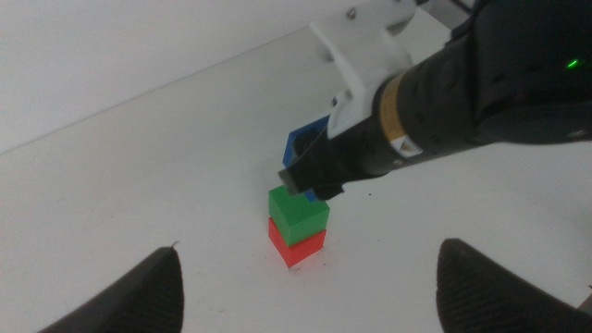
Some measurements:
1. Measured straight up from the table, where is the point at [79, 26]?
about 147 millimeters
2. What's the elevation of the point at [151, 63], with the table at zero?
about 51 millimeters
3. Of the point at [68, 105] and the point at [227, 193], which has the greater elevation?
the point at [68, 105]
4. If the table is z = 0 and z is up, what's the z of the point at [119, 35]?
about 115 millimeters
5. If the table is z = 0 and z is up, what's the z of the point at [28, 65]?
about 120 millimeters
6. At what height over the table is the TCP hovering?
about 378 millimeters
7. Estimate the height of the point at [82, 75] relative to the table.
about 78 millimeters
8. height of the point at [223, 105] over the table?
about 0 millimeters
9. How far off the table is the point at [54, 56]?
about 120 millimeters
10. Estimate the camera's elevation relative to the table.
about 492 millimeters
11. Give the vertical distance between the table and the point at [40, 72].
about 104 millimeters
